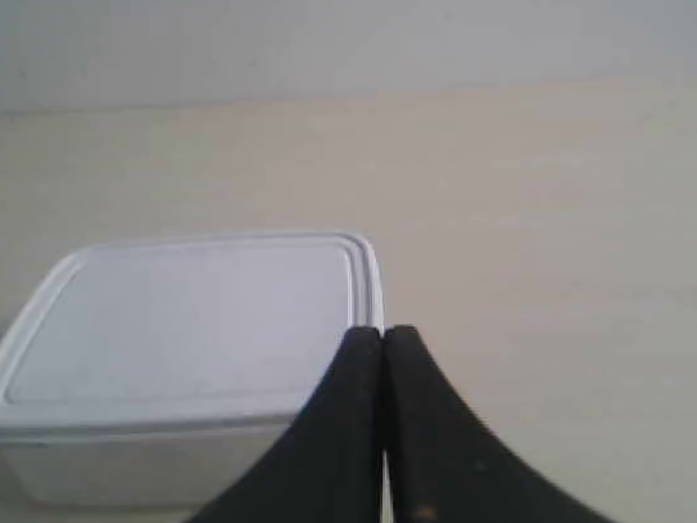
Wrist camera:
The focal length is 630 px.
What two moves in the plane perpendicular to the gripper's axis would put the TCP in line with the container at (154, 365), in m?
left: 0.10, down: 0.11

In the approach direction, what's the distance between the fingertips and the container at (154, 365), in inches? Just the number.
6

